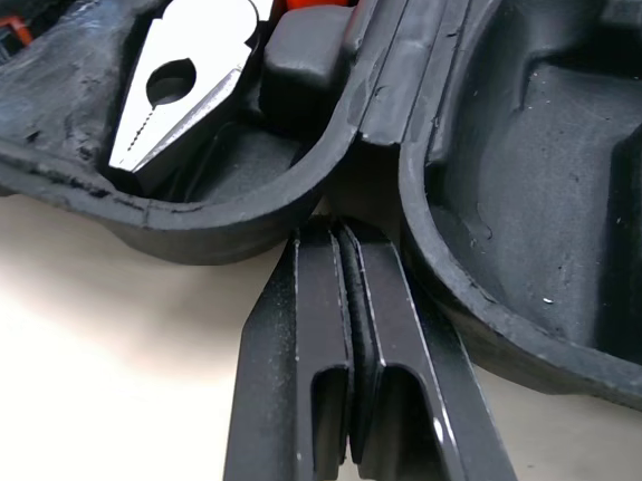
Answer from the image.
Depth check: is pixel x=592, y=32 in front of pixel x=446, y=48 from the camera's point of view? no
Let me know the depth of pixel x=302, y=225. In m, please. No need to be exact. approx. 0.08 m
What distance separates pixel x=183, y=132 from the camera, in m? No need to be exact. approx. 0.08 m
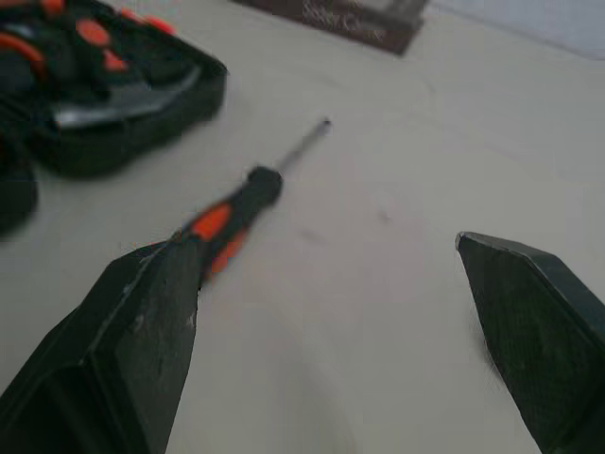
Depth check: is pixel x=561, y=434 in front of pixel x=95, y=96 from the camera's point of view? yes
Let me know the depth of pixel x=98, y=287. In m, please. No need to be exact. approx. 0.06 m
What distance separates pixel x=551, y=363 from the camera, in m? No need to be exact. approx. 0.06 m
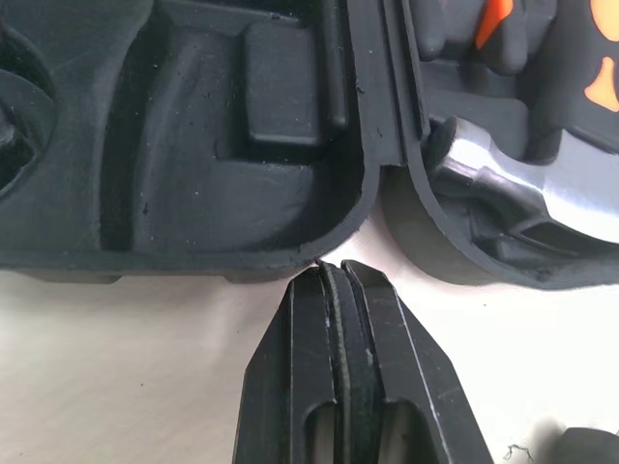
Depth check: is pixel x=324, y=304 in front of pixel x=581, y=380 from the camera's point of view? yes
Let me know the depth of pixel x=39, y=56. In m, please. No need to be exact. approx. 0.10 m
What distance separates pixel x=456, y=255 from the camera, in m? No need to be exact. approx. 0.10 m
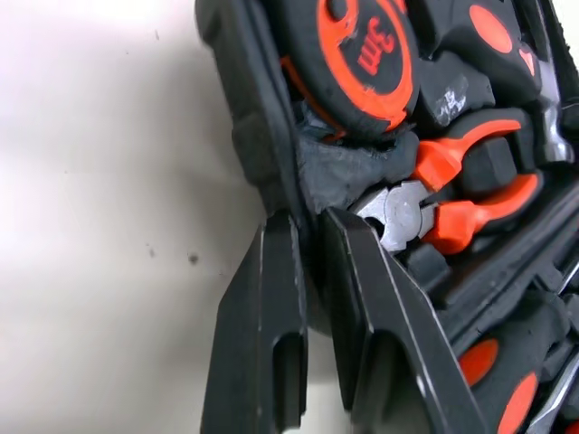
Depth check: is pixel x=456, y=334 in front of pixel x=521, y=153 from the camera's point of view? yes
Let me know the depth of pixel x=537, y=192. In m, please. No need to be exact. approx. 0.16 m
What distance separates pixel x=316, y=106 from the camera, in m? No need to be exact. approx. 0.10 m
